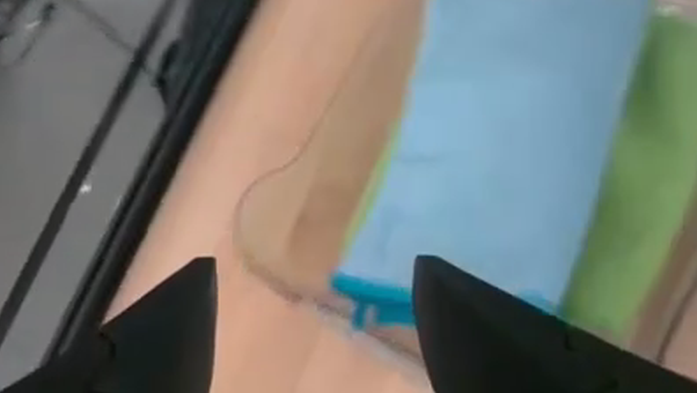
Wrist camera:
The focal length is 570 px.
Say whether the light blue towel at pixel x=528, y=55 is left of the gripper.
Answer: no
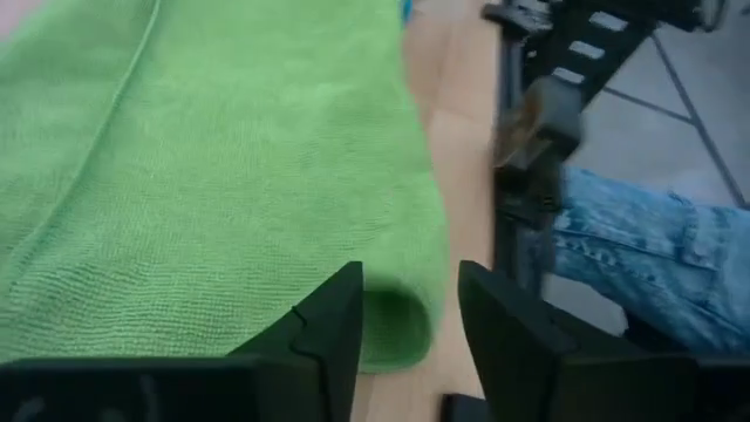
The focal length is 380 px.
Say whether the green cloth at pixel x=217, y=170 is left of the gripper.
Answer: yes
